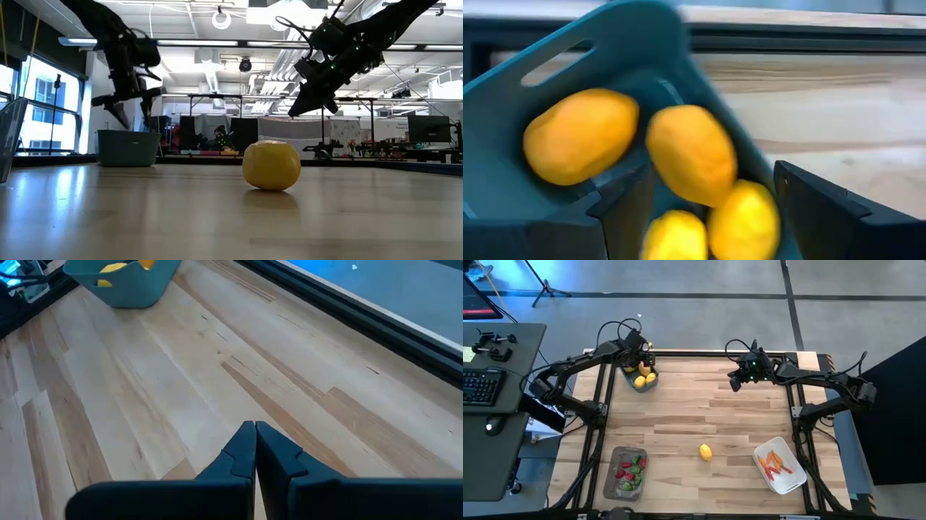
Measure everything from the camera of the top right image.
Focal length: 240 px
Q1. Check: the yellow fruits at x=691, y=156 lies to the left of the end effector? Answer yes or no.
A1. yes

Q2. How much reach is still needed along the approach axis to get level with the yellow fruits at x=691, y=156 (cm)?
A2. 3.7 cm

